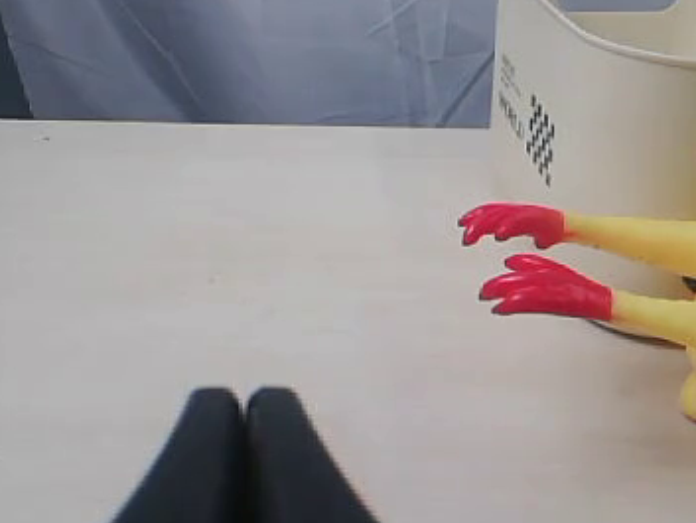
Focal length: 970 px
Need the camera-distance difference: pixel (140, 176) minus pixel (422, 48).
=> approx. -22.5 centimeters
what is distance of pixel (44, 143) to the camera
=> approx. 64.9 centimeters
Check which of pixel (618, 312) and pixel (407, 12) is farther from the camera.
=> pixel (407, 12)
